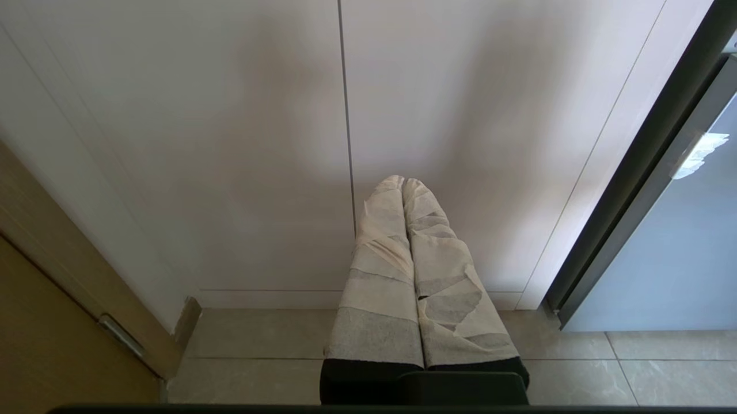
**Tell me which of the surface at (380, 38) and the surface at (261, 225) sits nearer to the lens.**
The surface at (380, 38).

**Tell me which of the surface at (251, 192) and the surface at (508, 112) sits nearer to the lens.**
The surface at (508, 112).

**Tell me which of the surface at (591, 233) and the surface at (648, 115) sits nearer to the lens.**
The surface at (648, 115).

